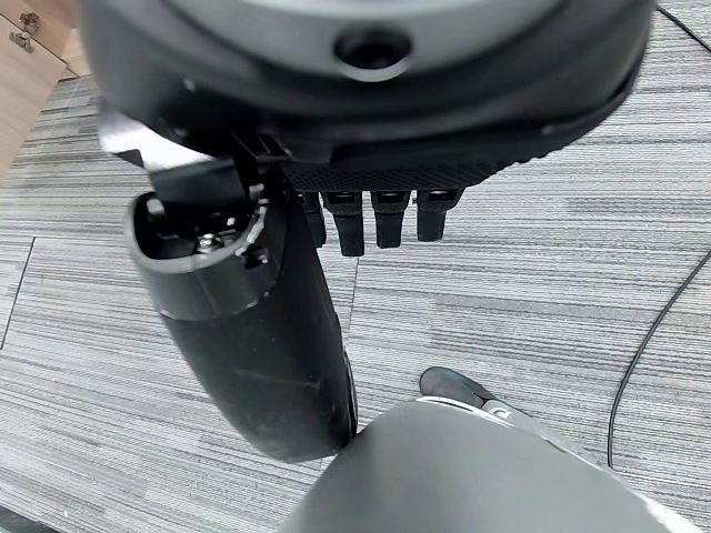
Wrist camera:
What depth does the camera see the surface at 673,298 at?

around 49.1 cm

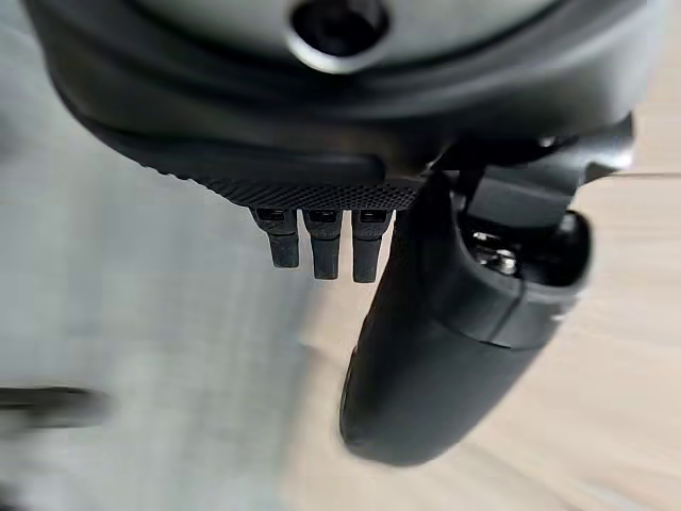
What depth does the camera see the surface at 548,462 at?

around 39.3 cm

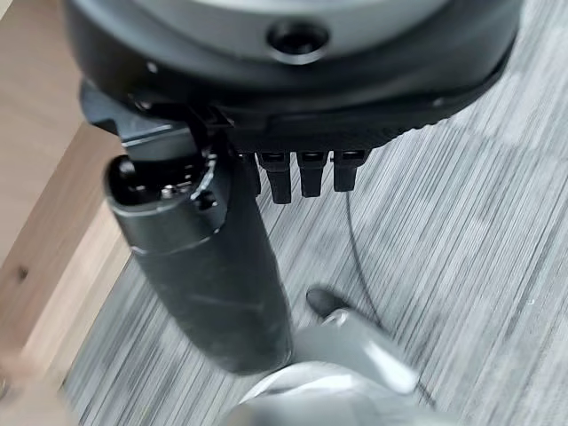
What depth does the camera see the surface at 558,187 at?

around 47.8 cm

